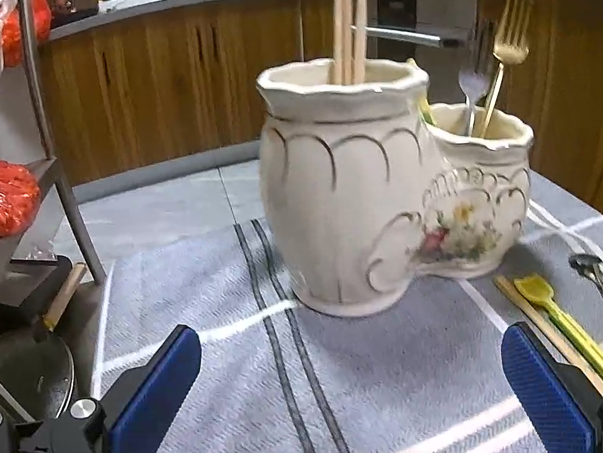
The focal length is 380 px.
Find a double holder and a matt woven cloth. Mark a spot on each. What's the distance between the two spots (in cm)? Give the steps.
Double holder: pixel (383, 192), depth ≈ 16.7 cm
Matt woven cloth: pixel (353, 436), depth ≈ 15.2 cm
Gap in the image plane ≈ 11.2 cm
Depth gap = 16.7 - 15.2 = 1.5 cm
Total distance = √(gap in the image plane² + depth gap²) = √(11.2² + 1.5²) = 11.3 cm
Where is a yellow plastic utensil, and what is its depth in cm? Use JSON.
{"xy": [566, 320], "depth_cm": 19.9}
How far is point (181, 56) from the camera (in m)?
1.293
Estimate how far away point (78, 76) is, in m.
1.122
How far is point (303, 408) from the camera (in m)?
0.165
